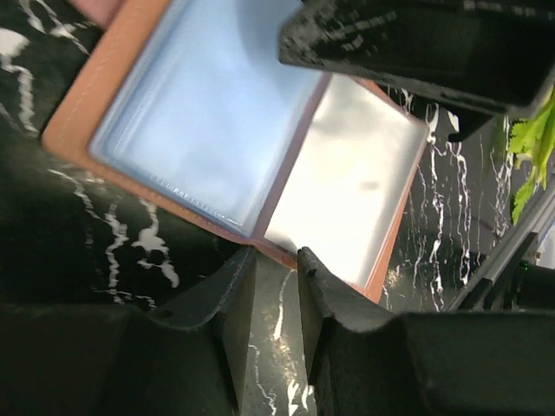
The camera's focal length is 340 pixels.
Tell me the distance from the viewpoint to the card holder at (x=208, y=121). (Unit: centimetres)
Looks like 12.7 centimetres.
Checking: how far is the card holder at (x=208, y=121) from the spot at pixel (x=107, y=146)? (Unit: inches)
Roughly 1.5 inches.
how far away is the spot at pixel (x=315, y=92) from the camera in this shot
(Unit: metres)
About 0.156 metres.
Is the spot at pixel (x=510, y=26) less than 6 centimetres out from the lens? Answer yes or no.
no
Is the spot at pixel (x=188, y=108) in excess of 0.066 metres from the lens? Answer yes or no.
yes
